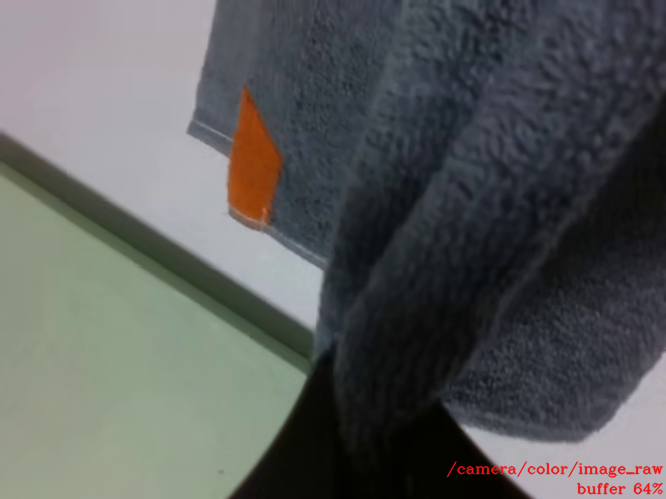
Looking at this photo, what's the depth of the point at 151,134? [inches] 10 inches
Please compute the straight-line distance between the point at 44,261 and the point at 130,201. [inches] 3 inches
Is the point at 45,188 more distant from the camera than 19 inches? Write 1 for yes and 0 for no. 0
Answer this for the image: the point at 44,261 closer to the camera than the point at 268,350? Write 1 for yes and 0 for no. 0
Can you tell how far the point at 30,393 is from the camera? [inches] 14 inches
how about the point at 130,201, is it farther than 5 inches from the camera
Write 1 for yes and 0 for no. 1
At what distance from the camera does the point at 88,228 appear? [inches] 11 inches
